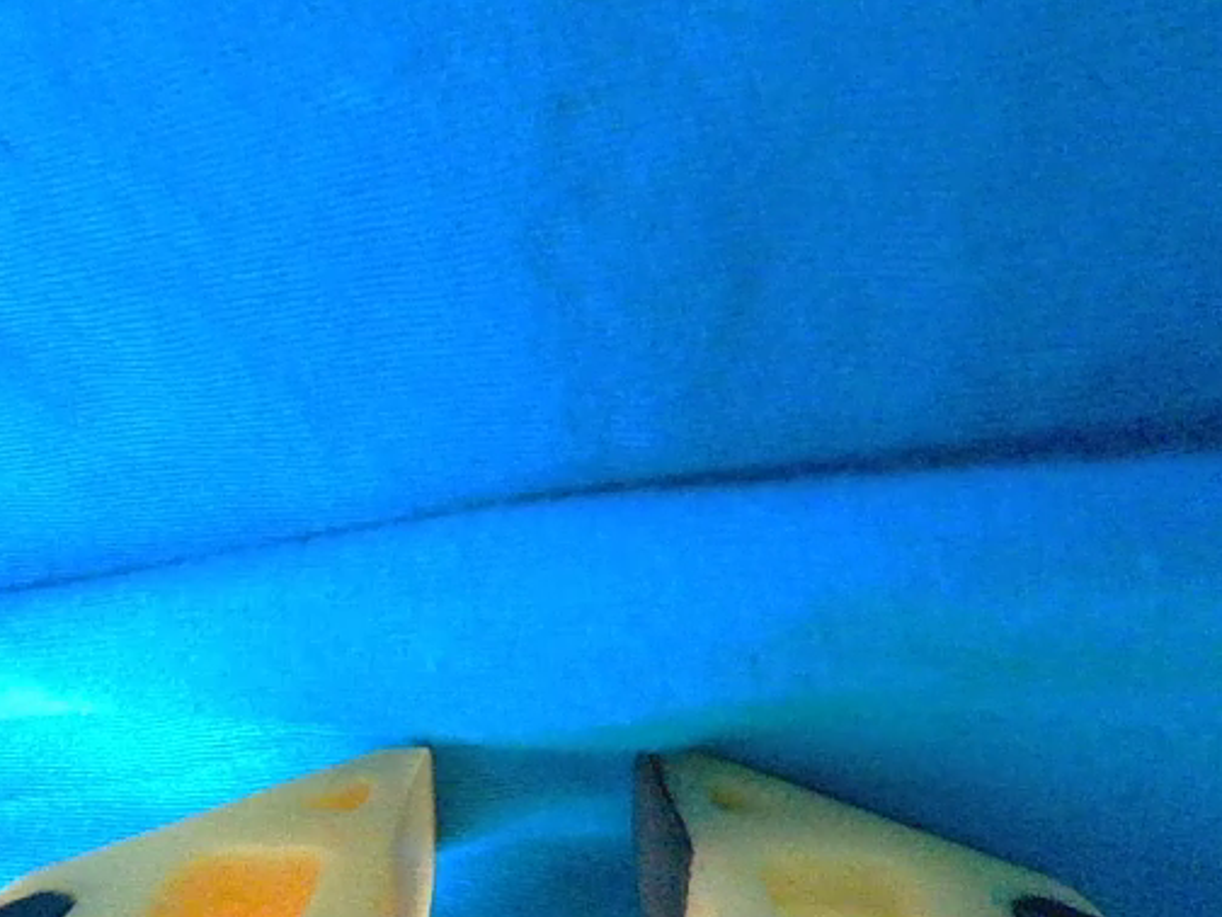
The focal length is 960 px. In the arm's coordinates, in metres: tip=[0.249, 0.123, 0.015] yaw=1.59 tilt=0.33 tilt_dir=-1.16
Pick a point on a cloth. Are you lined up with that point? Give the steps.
Cloth: at (537, 326)
Where the gripper would land: (542, 794)
Gap right in the image ≈ -0.002 m
Gap up in the image ≈ 0.049 m
Image right, in the arm's axes = (cos(yaw), sin(yaw)) = (cos(1.59), sin(1.59)) = (-0.019, 1.000)
Image up, in the arm's axes = (-sin(yaw), cos(yaw)) = (-1.000, -0.019)
Move = gap right × image right + gap up × image up = -0.002 × (-0.019, 1.000) + 0.049 × (-1.000, -0.019) = (-0.049, -0.003) m
Target = tip + move = (0.249, 0.123) + (-0.049, -0.003) = (0.200, 0.120) m
Length of the move = √((-0.049)² + (-0.003)²) = 0.049 m
Lined up (within 0.02 m)? 0.049 ≥ 0.02, so no
